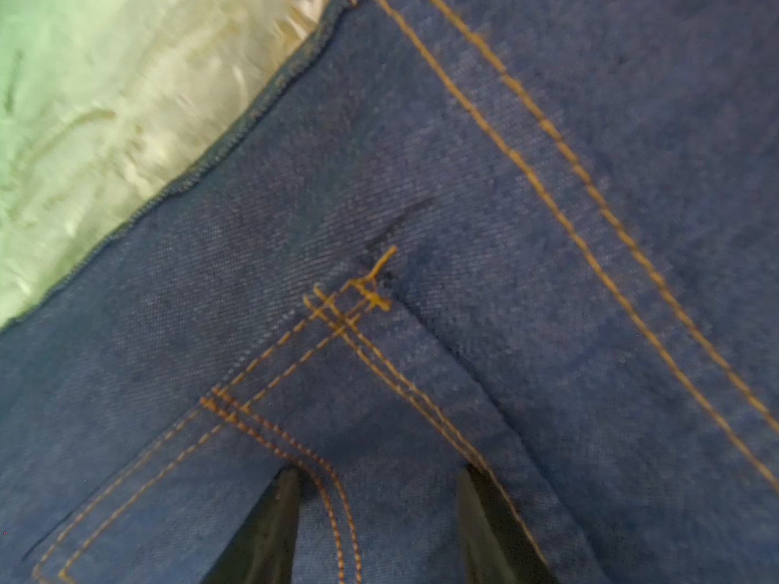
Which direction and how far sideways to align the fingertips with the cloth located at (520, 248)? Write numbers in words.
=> right by three centimetres
